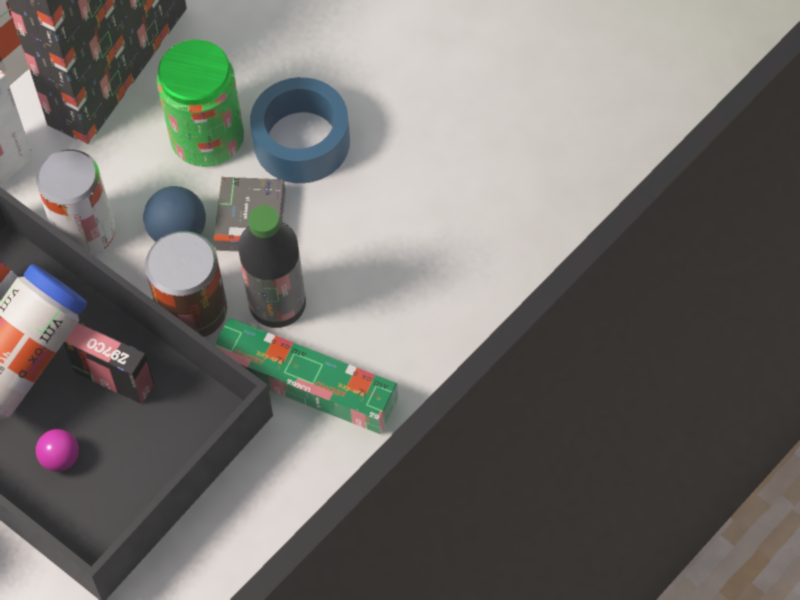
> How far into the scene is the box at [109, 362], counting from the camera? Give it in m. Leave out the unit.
2.23
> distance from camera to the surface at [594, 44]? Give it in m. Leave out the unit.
2.48
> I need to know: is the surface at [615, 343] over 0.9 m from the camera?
yep
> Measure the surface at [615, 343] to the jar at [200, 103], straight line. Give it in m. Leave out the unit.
0.54
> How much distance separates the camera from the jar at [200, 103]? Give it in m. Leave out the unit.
2.31
